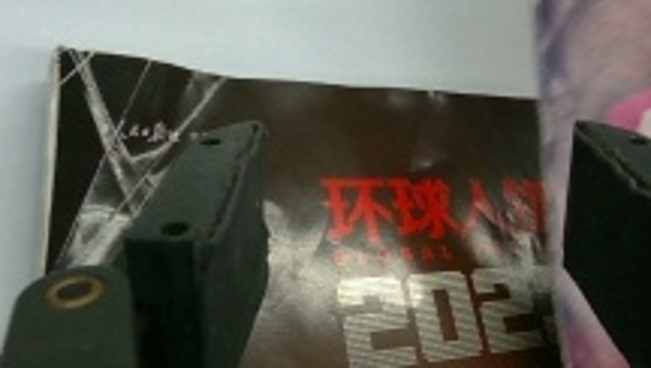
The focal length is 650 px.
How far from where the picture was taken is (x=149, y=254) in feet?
0.226

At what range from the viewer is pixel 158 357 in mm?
72

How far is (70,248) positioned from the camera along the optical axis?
0.474 ft

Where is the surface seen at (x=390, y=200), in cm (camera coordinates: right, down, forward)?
(1.8, 0.4, 18.1)

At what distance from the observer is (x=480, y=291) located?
181 millimetres

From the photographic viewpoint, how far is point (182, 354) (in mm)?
72

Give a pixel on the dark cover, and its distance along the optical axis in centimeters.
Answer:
(390, 272), 17.3 centimeters

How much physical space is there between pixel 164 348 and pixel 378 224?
110 millimetres

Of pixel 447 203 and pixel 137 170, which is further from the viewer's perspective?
pixel 447 203

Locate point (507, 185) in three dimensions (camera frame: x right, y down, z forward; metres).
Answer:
(0.056, 0.000, 0.198)

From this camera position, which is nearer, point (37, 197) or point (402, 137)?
point (37, 197)

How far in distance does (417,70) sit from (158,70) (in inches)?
3.30

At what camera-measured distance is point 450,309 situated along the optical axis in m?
0.175

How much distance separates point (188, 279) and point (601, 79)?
0.131m

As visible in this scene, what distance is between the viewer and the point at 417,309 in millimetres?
172

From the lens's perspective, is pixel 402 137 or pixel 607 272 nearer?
pixel 607 272

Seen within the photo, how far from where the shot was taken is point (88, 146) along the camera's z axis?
0.502ft
